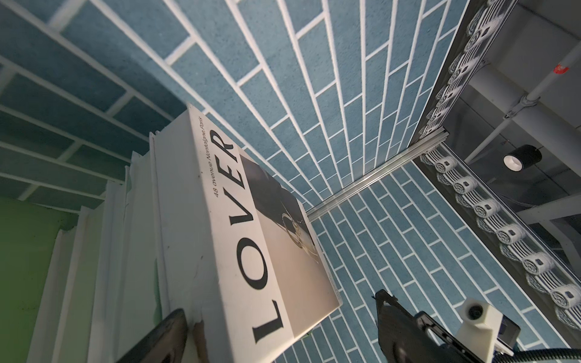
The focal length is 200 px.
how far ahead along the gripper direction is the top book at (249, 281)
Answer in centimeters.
about 2.1 cm

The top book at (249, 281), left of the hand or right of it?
left

